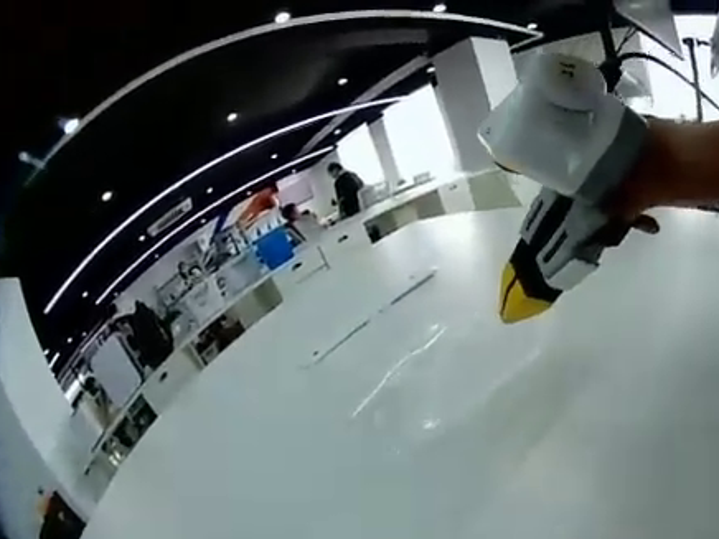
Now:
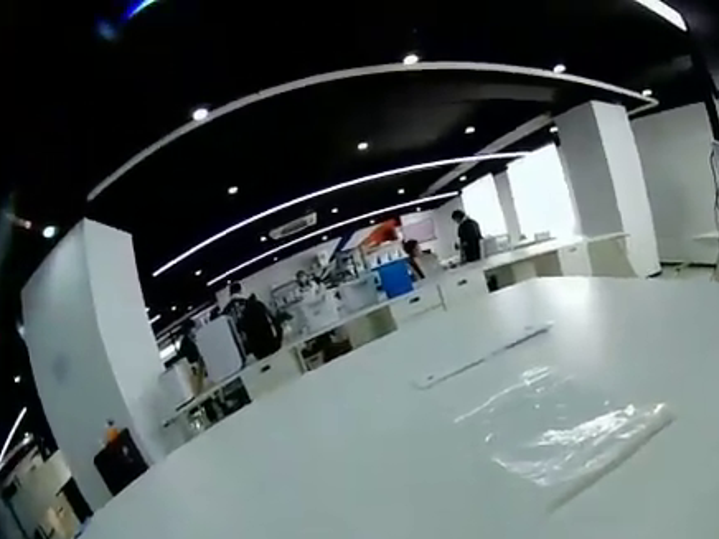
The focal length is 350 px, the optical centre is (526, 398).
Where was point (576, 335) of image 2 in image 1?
[463, 275]
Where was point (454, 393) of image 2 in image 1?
[344, 363]
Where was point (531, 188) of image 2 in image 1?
[408, 131]
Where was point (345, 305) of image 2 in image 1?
[229, 288]
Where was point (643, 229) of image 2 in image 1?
hidden
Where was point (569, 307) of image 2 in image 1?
[454, 246]
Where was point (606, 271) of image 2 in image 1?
[489, 204]
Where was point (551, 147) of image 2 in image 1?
[428, 88]
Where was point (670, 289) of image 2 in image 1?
hidden
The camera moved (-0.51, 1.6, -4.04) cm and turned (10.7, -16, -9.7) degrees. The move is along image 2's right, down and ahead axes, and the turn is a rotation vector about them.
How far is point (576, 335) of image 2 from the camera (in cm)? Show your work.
Match in image 1: (463, 275)
Lens distortion: too large to triangulate
Depth ≈ 63.0 cm
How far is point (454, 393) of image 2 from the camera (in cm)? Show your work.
Match in image 1: (344, 363)
Lens distortion: too large to triangulate
Depth ≈ 52.1 cm
